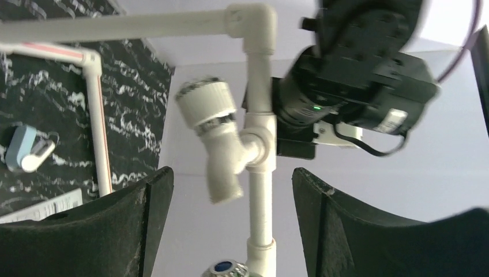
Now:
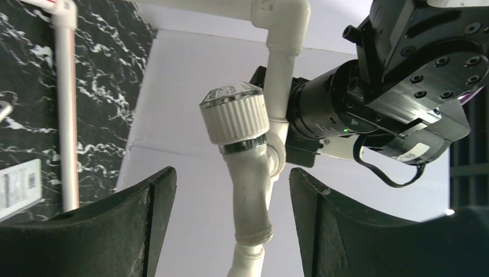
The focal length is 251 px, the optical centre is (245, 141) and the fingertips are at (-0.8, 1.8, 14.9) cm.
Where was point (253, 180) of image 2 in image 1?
[221, 151]
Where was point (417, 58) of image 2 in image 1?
[345, 23]
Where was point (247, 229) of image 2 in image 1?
[216, 189]
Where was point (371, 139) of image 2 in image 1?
[349, 115]
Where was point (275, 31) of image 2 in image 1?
[248, 36]
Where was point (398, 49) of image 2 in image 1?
[325, 22]
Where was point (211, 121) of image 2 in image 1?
[183, 108]
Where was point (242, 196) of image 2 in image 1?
[213, 163]
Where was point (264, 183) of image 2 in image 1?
[233, 153]
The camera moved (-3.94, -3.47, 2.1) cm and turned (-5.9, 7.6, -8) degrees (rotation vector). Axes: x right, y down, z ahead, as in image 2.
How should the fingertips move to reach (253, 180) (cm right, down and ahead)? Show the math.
Same point in image 1: (221, 151)
Lens distortion: small
With the camera's turn undone = (221, 151) rotated by (5.9, -7.6, 8) degrees = (187, 119)
Parallax in x = 187 − 253 = -66 px
Pixels from centre = 187 − 245 = -58 px
Depth = (focal length × move right − pixels from centre × move ahead) ÷ parallax = (251 × (-3.94) − (-58) × 2.1) ÷ (-66) = (-988.94 − (-121.8)) ÷ (-66) = -867.14 ÷ (-66) = 13.1 cm
Right of the camera = (x − centre x) × depth ÷ focal length = (253 − 245) × 13.1 ÷ 251 = 0.4 cm
Down from the camera = (y − centre y) × depth ÷ focal length = (180 − 141) × 13.1 ÷ 251 = 2.0 cm
Offset = (right, down, depth) − fingertips = (0.4, 2.0, 13.1) − (-0.8, 1.8, 14.9) = (1.2, 0.2, -1.8) cm
Would closing now pinch that exact spot? maybe
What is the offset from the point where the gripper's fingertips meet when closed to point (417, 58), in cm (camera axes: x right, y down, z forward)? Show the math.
Same point in image 1: (345, 23)
Lens distortion: small
With the camera's turn undone = (345, 23) rotated by (5.9, -7.6, 8) degrees = (329, 10)
Parallax in x = 329 − 417 = -88 px
Pixels from centre = 329 − 245 = 84 px
Depth = (focal length × move right − pixels from centre × move ahead) ÷ parallax = (251 × (-3.94) − 84 × 2.1) ÷ (-88) = (-988.94 − 176.4) ÷ (-88) = -1165.34 ÷ (-88) = 13.2 cm
Right of the camera ≈ 9.2 cm
Down from the camera ≈ -4.4 cm
Offset = (right, down, depth) − fingertips = (9.2, -4.4, 13.2) − (-0.8, 1.8, 14.9) = (10.0, -6.2, -1.7) cm
Would closing now pinch that exact spot? no
